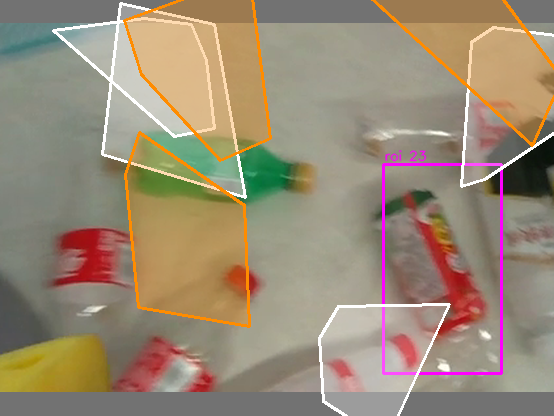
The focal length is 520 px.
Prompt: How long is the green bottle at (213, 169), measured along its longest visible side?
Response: 15.9 centimetres

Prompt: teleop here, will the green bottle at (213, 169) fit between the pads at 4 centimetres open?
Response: no

